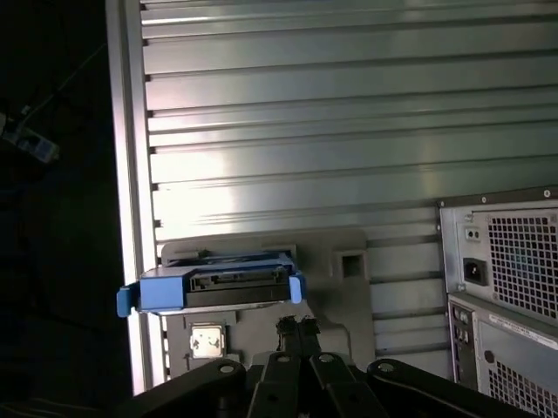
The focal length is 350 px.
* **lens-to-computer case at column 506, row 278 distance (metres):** 0.297
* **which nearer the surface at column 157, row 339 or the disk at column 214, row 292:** disk at column 214, row 292
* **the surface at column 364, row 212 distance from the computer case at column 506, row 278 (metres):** 0.142
